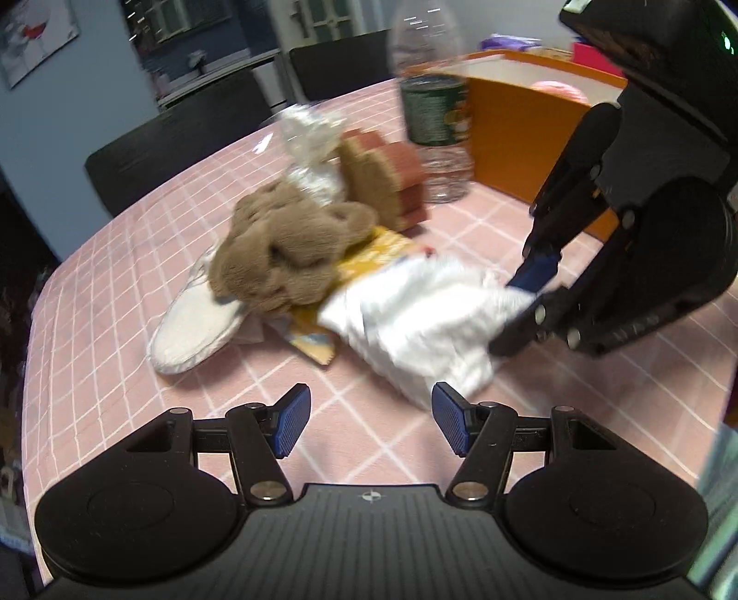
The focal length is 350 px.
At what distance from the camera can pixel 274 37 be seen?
1481 mm

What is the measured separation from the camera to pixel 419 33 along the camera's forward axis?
0.198m

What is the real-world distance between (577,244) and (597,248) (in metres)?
0.019

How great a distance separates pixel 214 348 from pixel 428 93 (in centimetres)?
24.5

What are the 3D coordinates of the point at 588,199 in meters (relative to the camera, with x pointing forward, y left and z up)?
(0.128, -0.097, 0.048)

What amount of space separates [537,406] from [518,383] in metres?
0.019

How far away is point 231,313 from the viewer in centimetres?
21.8

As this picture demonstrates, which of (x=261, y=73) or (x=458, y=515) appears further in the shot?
(x=261, y=73)

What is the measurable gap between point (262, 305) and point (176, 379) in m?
0.107

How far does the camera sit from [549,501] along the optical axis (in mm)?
49

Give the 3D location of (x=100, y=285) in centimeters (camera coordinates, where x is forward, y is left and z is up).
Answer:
(34.6, 35.2, 2.8)

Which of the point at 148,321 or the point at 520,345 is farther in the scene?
the point at 148,321

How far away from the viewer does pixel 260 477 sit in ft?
0.203

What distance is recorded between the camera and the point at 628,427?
0.503 feet

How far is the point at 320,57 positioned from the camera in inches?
25.65

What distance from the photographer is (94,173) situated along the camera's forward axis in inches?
17.98

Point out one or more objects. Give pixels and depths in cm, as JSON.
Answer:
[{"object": "plastic bottle", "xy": [436, 115], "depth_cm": 24.4}, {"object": "white sole", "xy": [199, 323], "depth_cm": 23.3}, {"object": "pink checked tablecloth", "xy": [116, 295], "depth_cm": 32.2}, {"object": "brown plush slipper", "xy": [291, 254], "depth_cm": 18.6}, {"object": "orange box", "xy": [526, 134], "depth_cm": 24.5}]

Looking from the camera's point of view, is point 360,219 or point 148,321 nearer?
point 360,219
